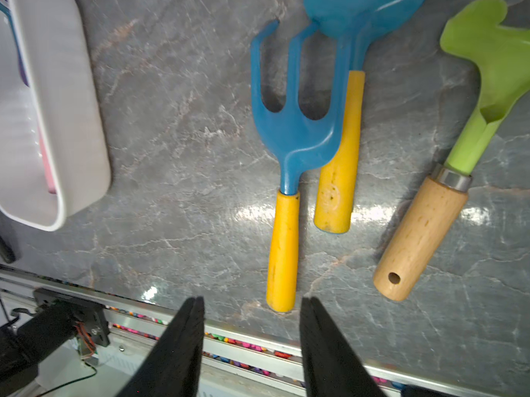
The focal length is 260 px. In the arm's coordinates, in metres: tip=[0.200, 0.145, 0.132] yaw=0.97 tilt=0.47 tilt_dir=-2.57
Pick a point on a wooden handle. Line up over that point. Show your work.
Wooden handle: pixel (437, 206)
Going straight down, the gripper lands at: (313, 203)
Error right in the image ≈ 0.072 m
Error up in the image ≈ 0.013 m
Image right, in the arm's axes = (cos(yaw), sin(yaw)) = (cos(0.97), sin(0.97)) = (0.565, 0.825)
Image up, in the arm's axes = (-sin(yaw), cos(yaw)) = (-0.825, 0.565)
Move = error right × image right + error up × image up = 0.072 × (0.565, 0.825) + 0.013 × (-0.825, 0.565) = (0.030, 0.067) m
Goal = tip + move = (0.200, 0.145) + (0.030, 0.067) = (0.230, 0.212) m
Distance to move = √(0.030² + 0.067²) = 0.073 m
Lined up before the move (within 0.02 m)? 0.073 ≥ 0.02, so no
